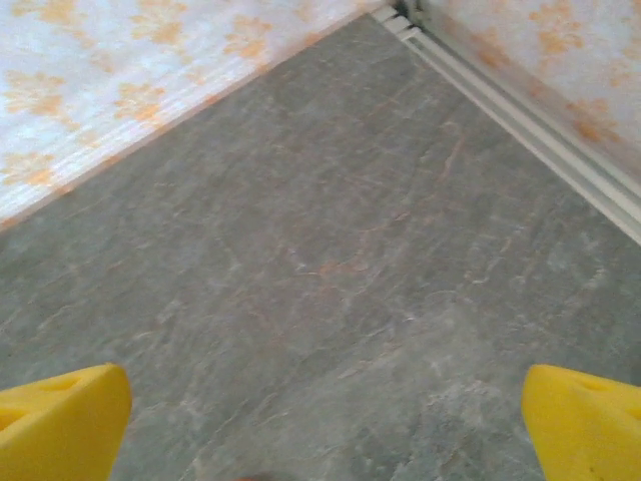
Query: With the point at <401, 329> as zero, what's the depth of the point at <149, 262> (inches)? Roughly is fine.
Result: ~3 inches
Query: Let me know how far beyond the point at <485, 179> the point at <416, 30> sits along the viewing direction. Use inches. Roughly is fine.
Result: ~4 inches
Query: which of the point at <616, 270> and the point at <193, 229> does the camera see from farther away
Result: the point at <193, 229>
